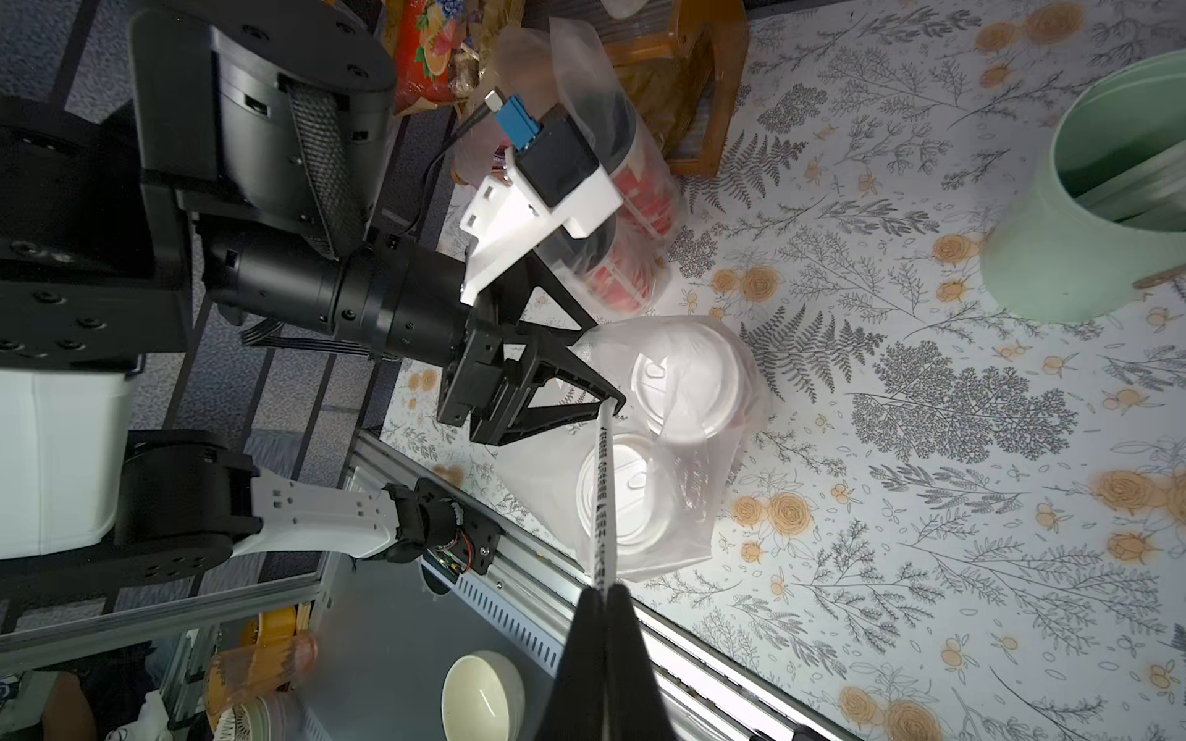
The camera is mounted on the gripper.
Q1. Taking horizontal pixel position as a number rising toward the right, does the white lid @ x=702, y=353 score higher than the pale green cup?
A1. No

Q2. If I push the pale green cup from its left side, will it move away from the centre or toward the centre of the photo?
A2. Away from the centre

